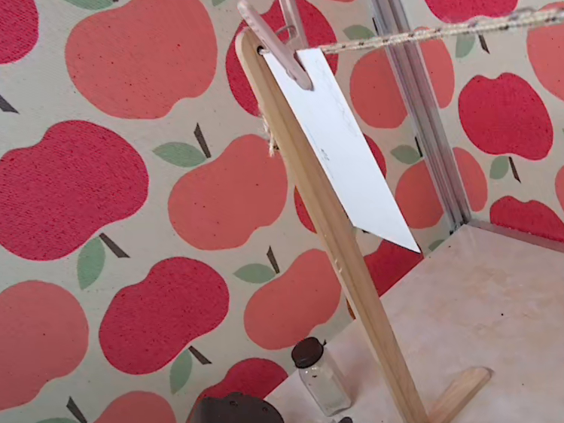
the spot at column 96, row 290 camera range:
75.2 centimeters
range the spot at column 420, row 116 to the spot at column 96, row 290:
58.1 centimeters
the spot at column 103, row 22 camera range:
70.9 centimeters
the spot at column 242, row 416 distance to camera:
39.2 centimeters
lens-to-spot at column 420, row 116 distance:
89.6 centimeters
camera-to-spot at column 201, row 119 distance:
77.1 centimeters
